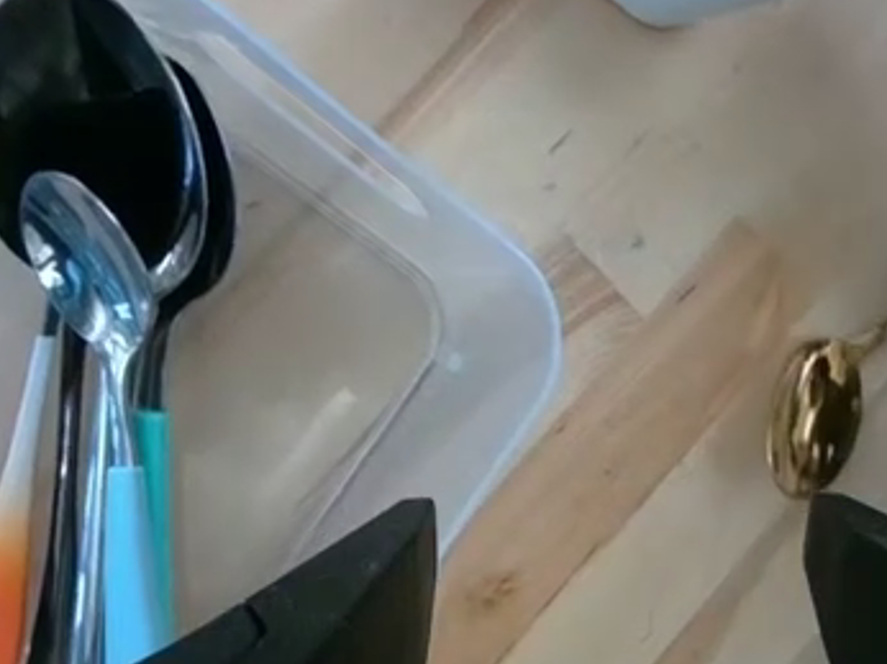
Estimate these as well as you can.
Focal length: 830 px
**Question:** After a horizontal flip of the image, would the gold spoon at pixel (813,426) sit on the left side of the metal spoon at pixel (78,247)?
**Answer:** yes

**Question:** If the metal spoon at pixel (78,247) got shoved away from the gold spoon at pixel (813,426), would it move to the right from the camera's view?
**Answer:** no

